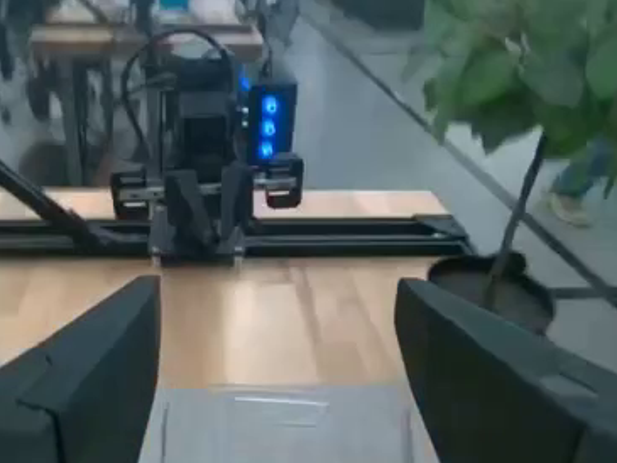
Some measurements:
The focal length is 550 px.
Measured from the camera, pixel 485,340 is 0.083 metres away.
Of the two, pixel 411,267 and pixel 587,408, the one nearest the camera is pixel 587,408.
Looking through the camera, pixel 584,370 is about 0.074 metres away.
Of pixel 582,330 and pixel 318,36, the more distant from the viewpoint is pixel 318,36.
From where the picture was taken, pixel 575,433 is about 0.066 metres away.
